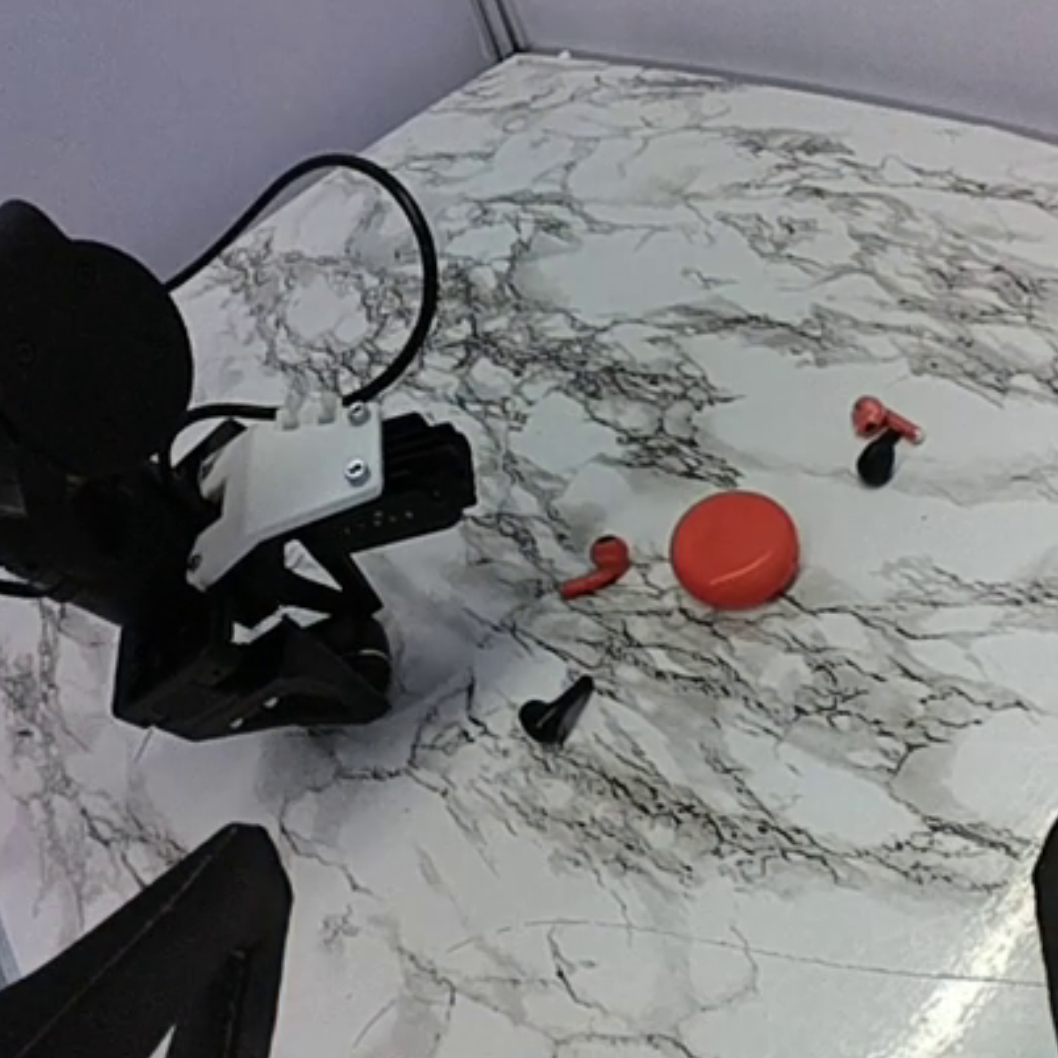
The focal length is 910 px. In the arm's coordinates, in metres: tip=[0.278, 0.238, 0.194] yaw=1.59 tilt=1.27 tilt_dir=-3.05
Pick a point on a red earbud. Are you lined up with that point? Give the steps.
Red earbud: pixel (611, 556)
Going straight down, the gripper lands at: (809, 1055)
Gap right in the picture ≈ -0.060 m
Gap up in the picture ≈ 0.192 m
Picture right, in the arm's axes = (cos(yaw), sin(yaw)) = (cos(1.59), sin(1.59)) = (-0.019, 1.000)
Picture up, in the arm's axes = (-sin(yaw), cos(yaw)) = (-1.000, -0.019)
Move = gap right × picture right + gap up × picture up = -0.060 × (-0.019, 1.000) + 0.192 × (-1.000, -0.019) = (-0.191, -0.064) m
Target = tip + move = (0.278, 0.238) + (-0.191, -0.064) = (0.087, 0.174) m
Distance to move = √((-0.191)² + (-0.064)²) = 0.201 m
Lined up (within 0.02 m)? 0.201 ≥ 0.02, so no
